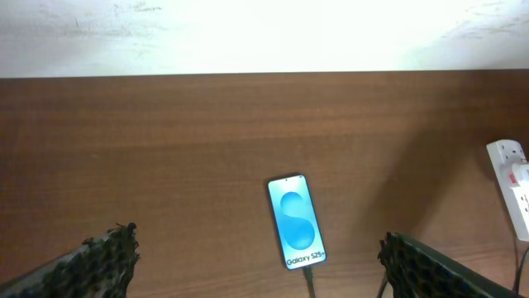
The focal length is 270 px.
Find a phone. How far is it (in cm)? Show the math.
Location: (294, 214)
Edge pixels: (285, 177), (307, 265)
Apparent span = sqrt((307 - 285)**2 + (265 - 177)**2) = 91 px
Real span ~ 15.7 cm
Depth = focal length * real span / apparent span = 270 * 15.7 / 91 = 46.6 cm
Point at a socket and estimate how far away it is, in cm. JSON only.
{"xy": [506, 152], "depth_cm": 57.1}
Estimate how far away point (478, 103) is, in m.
0.63
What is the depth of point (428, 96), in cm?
61.8
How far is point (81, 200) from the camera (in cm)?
45.6
